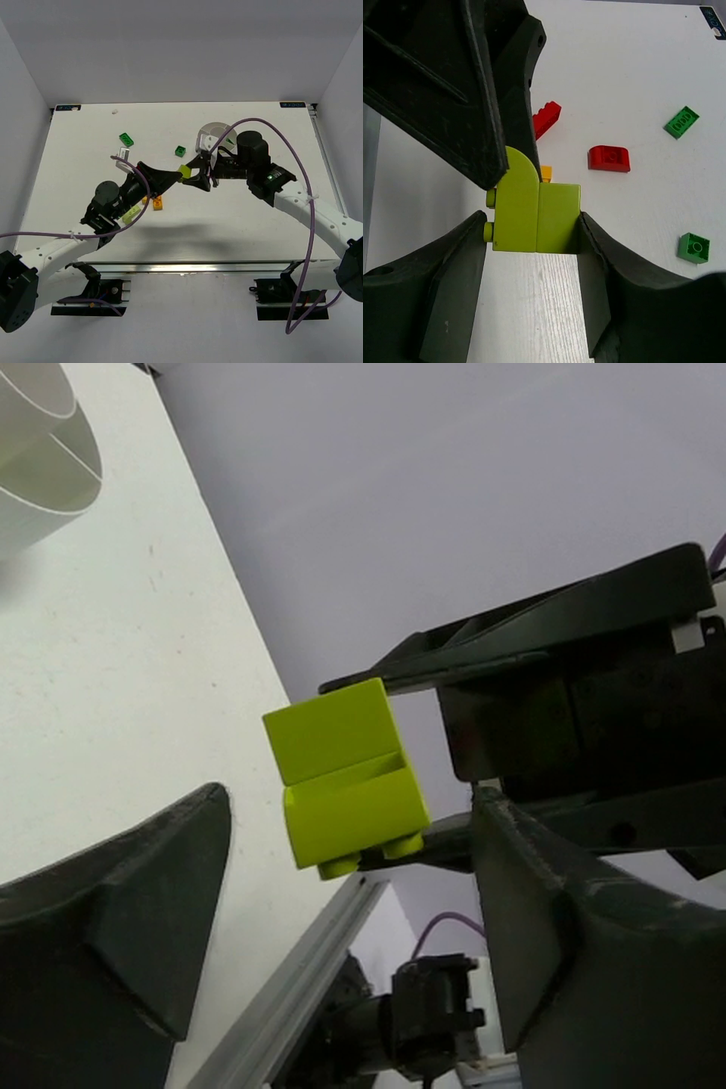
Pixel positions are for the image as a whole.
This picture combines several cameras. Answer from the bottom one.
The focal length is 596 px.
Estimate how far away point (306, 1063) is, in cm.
50.0
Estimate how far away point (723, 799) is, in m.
0.17
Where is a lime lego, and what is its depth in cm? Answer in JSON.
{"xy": [344, 778], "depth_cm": 14.5}
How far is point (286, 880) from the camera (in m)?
0.59
